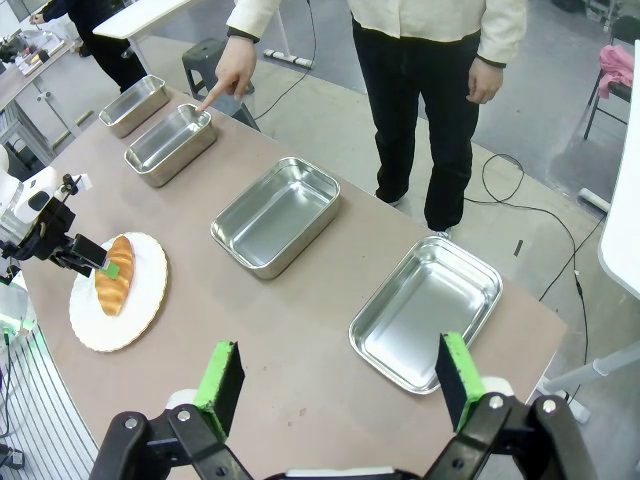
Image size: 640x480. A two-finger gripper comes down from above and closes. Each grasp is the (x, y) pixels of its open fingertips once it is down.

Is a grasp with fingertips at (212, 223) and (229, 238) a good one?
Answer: No

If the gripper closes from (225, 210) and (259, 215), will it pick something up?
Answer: Yes

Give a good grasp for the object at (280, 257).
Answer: [[237, 274], [250, 257]]

